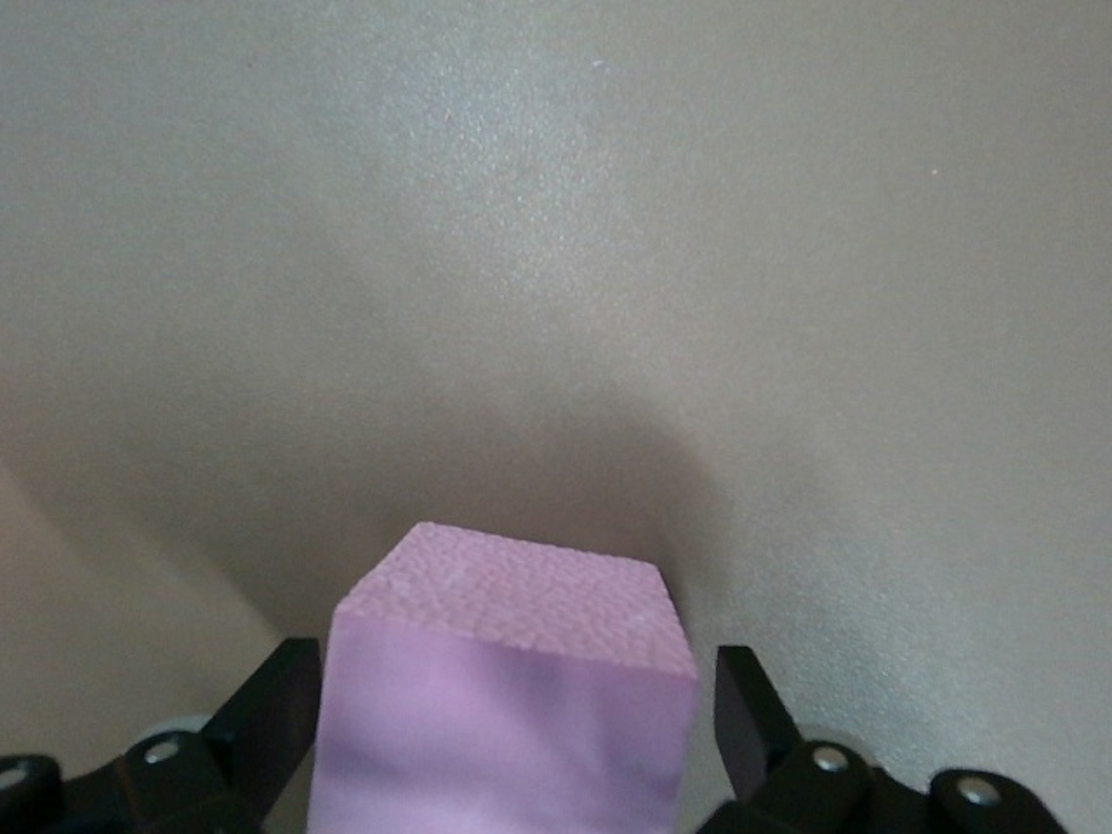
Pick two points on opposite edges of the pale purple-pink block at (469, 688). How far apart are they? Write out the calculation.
Physical span: about 5.9 cm
Opposite edges: (325, 673), (692, 712)
Span in the image = sqrt((692 - 325)^2 + (712 - 673)^2) = 369 px
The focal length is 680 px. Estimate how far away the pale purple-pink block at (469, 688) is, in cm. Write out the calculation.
Distance = focal length * physical span / span in the image = 680 * 5.9 / 369 = 10.9 cm
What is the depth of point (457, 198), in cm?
15.7
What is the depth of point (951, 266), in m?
0.156
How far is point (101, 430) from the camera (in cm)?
16.5
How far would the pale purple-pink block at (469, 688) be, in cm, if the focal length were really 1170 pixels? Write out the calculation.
Distance = focal length * physical span / span in the image = 1170 * 5.9 / 369 = 18.7 cm
